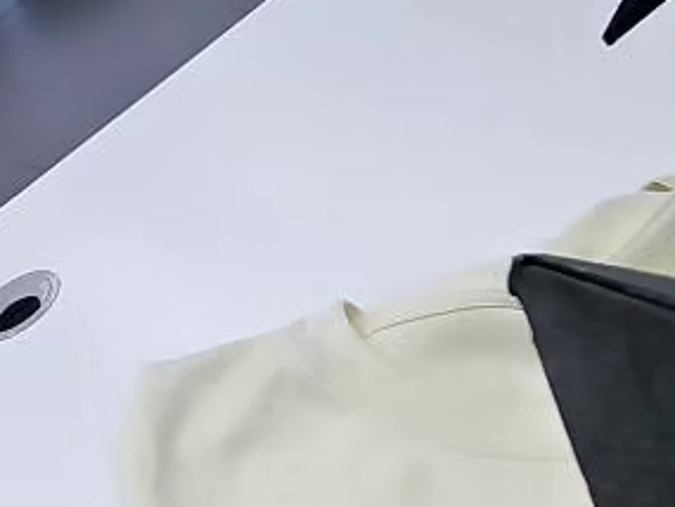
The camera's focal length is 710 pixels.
Query: What's the distance from my viewpoint to the spot at pixel column 110, row 190? [cm]
Result: Around 55.4 cm
Query: Please estimate how far the spot at pixel column 278, row 280 lies from the spot at pixel column 247, row 67. [cm]
Result: Around 34.5 cm
Query: Give me the depth of the spot at pixel column 259, row 24. [cm]
Result: Around 76.0 cm
Query: What distance is the spot at pixel column 380, row 356 from the camera at? [cm]
Result: Around 30.9 cm
Query: Which has the larger depth value, the spot at pixel column 31, row 233 or the spot at pixel column 247, row 67?
Result: The spot at pixel column 247, row 67
Query: How far away from the viewer does the spot at pixel column 79, row 181 sit? [cm]
Result: Around 59.1 cm
Query: how far between the spot at pixel column 110, row 190 and the spot at pixel column 380, row 356
[cm]
Result: Around 32.9 cm
Query: Can you measure the spot at pixel column 31, row 233 to the spot at pixel column 259, row 24? [cm]
Result: Around 35.4 cm
